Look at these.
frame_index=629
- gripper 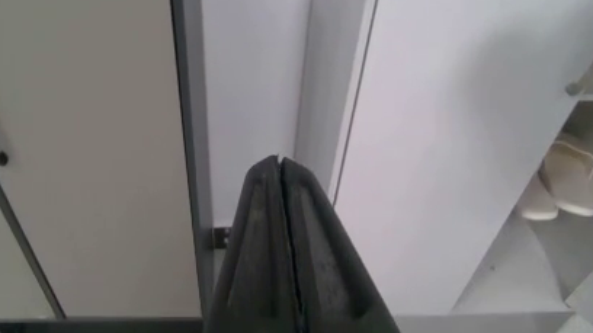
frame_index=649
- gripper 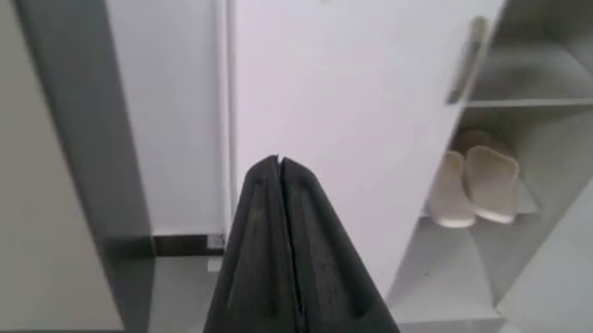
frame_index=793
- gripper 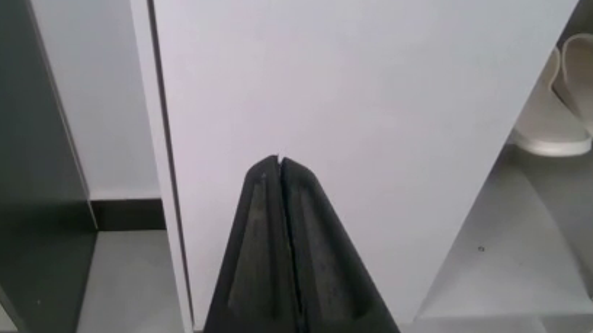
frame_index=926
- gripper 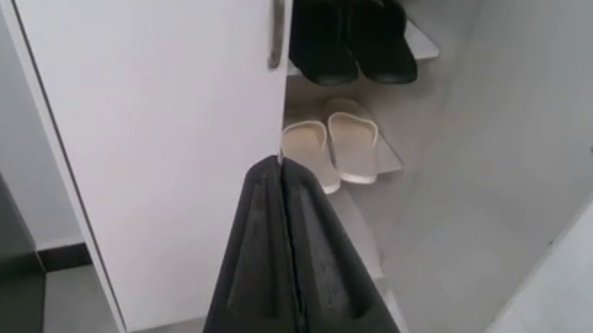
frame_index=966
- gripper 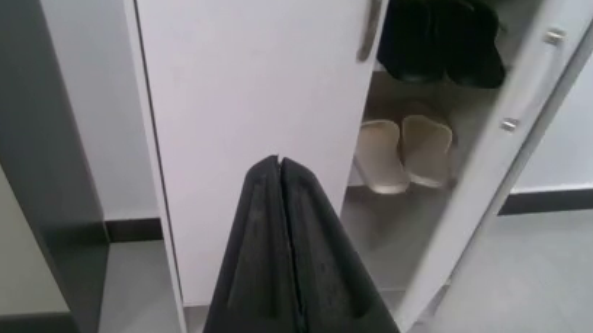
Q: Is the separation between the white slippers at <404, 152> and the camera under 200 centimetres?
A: Yes
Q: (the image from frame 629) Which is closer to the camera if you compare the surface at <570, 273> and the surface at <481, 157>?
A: The surface at <481, 157>
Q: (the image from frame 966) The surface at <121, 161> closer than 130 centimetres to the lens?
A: Yes
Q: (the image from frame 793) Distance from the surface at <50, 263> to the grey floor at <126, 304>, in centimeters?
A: 15.3 centimetres
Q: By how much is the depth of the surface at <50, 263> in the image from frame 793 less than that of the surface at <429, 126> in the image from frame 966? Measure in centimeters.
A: 28.2 centimetres
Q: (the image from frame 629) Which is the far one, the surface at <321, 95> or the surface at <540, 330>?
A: The surface at <540, 330>
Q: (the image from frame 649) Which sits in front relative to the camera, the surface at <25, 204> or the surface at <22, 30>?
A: The surface at <22, 30>
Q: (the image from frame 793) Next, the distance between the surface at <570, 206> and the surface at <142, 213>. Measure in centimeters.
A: 61.5 centimetres
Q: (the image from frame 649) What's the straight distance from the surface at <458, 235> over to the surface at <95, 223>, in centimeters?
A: 71.6 centimetres
